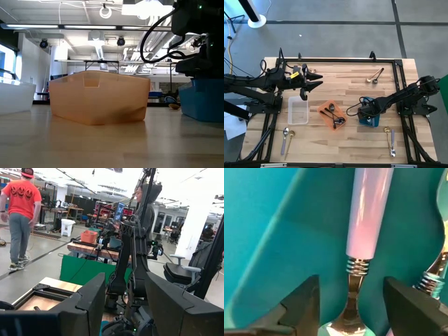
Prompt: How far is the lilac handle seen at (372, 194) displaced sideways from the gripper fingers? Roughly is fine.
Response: Best guess: 4 mm to the right.

